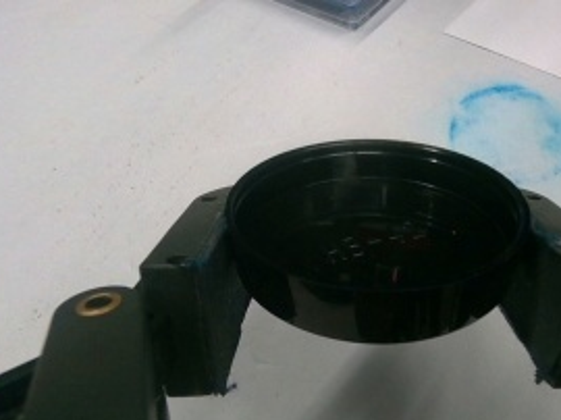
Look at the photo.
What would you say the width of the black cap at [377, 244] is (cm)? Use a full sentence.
The black cap at [377, 244] is roughly 5.7 centimeters across.

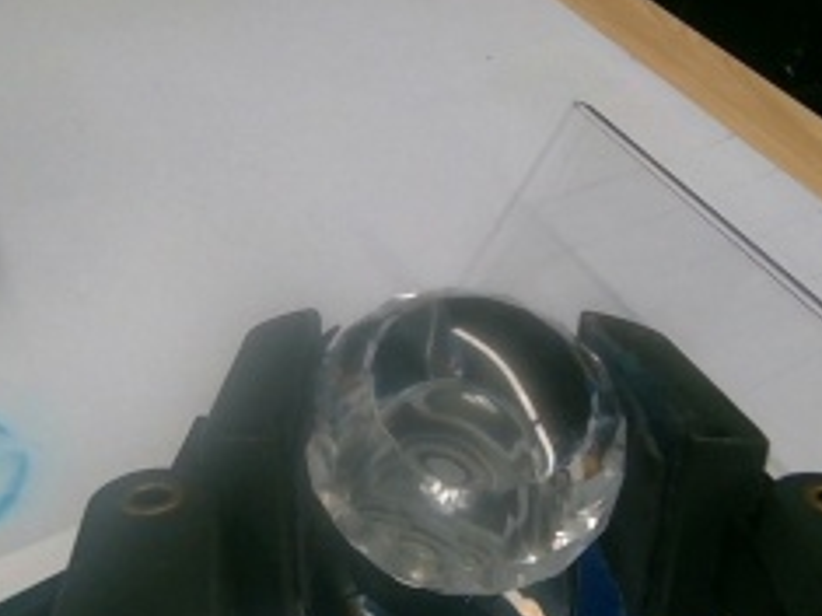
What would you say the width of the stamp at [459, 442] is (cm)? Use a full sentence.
The stamp at [459, 442] is roughly 3.6 centimeters across.

